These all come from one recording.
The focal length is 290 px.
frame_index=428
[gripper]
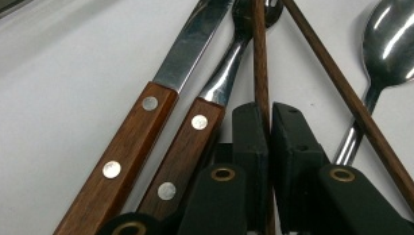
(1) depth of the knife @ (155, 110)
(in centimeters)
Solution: 11.3
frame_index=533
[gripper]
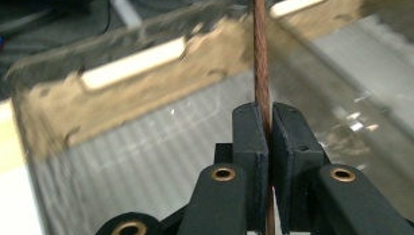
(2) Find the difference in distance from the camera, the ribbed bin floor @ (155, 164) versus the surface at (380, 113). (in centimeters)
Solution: 7.0
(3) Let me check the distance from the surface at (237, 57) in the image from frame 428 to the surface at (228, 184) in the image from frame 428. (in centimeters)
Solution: 7.5
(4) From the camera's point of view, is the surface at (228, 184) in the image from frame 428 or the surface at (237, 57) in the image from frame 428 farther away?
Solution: surface at (237, 57) in the image from frame 428
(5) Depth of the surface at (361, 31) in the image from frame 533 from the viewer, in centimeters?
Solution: 30.8
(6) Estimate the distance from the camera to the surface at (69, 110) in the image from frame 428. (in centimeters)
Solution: 12.4
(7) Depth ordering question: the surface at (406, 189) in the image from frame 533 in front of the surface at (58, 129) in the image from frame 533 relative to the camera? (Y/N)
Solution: Y.
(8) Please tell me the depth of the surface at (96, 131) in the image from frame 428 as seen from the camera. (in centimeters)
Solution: 12.0
